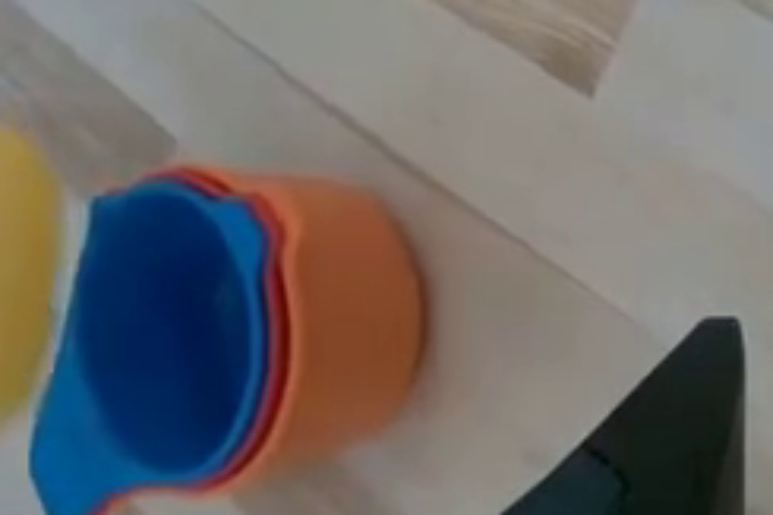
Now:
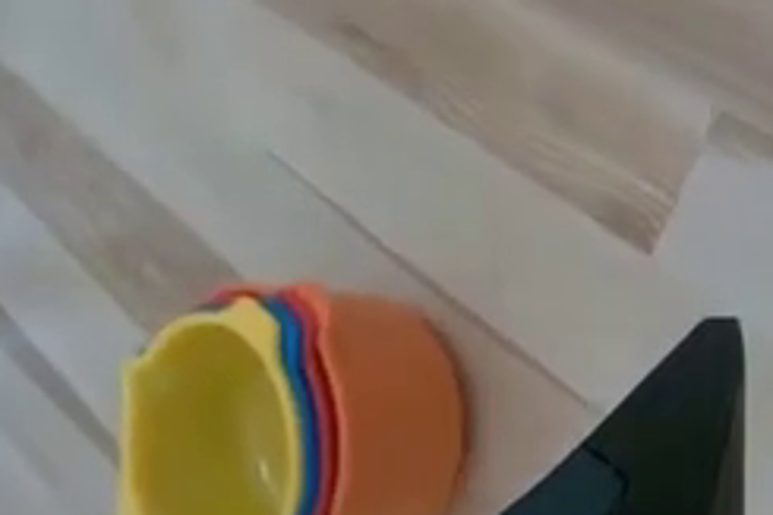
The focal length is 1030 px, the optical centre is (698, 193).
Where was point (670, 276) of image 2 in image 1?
[614, 121]
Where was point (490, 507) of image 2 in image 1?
[433, 359]
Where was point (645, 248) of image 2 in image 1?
[586, 91]
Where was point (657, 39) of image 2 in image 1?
out of view
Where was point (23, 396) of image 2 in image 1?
out of view
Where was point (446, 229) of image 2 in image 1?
[383, 80]
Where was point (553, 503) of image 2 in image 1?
on the gripper
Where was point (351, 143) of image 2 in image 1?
out of view
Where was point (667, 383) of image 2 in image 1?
on the gripper
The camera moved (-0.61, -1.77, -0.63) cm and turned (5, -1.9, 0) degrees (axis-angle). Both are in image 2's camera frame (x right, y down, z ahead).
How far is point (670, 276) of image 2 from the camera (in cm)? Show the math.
Match in image 1: (614, 121)
Lens distortion: small
Without the rotation = (614, 121) rotated by (-5, 1.9, 0) degrees = (648, 211)
Shift in y = 211 - 276 = -65 px
Pixels from centre = 211 - 193 = 18 px
Depth = (focal length * move down - pixels from centre * move ahead) / shift = (1030 * (-1.77) - 18 * (-0.63)) / (-65) = (-1823.1 - (-11.34)) / (-65) = -1811.76 / (-65) = 27.9 cm
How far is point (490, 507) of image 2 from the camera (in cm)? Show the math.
Match in image 1: (433, 359)
Lens distortion: small
Without the rotation = (433, 359) rotated by (-5, 1.9, 0) degrees = (465, 451)
Shift in y = 451 - 507 = -56 px
Pixels from centre = 451 - 193 = 258 px
Depth = (focal length * move down - pixels from centre * move ahead) / shift = (1030 * (-1.77) - 258 * (-0.63)) / (-56) = (-1823.1 - (-162.54)) / (-56) = -1660.56 / (-56) = 29.7 cm
